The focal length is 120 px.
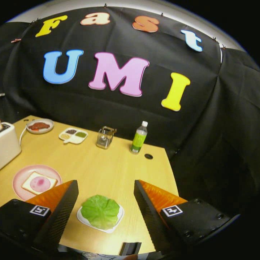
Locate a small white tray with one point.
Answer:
(110, 229)

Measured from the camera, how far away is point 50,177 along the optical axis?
337 mm

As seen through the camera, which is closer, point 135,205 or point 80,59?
point 135,205

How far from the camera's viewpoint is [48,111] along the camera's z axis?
2.621 ft

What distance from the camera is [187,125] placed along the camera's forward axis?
2.931 feet

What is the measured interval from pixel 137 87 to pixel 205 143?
69.7cm

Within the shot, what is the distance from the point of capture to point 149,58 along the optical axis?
2.082 feet

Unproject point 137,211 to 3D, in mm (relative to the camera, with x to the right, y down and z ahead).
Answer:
(43, 324, 321)

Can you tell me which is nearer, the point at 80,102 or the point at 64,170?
the point at 64,170

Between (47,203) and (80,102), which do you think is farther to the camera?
(80,102)

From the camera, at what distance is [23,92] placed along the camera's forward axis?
686 millimetres

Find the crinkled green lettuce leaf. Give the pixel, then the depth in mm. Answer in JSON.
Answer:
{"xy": [100, 211], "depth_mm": 274}

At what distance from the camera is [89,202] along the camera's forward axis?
29.6 centimetres

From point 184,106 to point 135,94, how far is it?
38.2 centimetres

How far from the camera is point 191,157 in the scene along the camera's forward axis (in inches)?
35.22

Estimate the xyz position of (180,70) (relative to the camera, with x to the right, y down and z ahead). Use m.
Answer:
(0.376, -0.466, 0.674)

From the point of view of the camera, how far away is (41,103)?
76.0cm

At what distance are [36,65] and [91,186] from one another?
105.3cm

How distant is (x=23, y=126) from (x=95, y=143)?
0.587 metres
